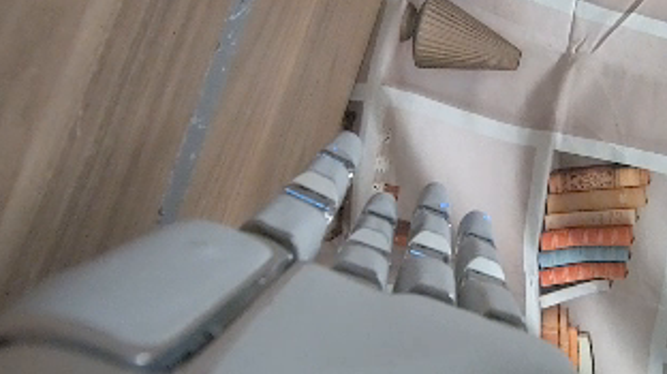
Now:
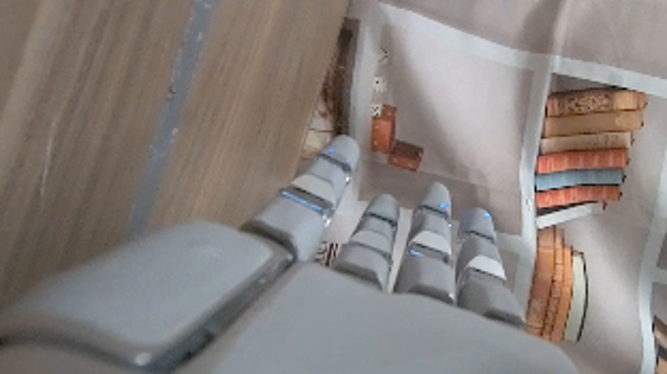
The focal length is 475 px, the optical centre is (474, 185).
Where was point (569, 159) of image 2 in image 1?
[573, 236]
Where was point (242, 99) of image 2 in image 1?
[239, 199]
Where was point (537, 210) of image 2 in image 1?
[541, 288]
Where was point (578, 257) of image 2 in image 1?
[584, 337]
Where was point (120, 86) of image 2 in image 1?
[106, 221]
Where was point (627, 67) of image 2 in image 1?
[629, 144]
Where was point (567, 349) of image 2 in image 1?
out of view
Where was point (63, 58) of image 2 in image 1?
[44, 211]
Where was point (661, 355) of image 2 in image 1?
out of view
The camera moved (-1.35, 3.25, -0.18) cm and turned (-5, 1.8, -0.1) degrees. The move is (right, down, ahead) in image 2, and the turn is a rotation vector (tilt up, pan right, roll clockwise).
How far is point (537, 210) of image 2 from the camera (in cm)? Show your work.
In image 1: (541, 288)
Lens distortion: small, but non-square pixels can throw off triangulation
Estimated depth ≈ 52.8 cm
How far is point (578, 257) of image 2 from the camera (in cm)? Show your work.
In image 1: (584, 337)
Lens distortion: small, but non-square pixels can throw off triangulation
Estimated depth ≈ 53.6 cm
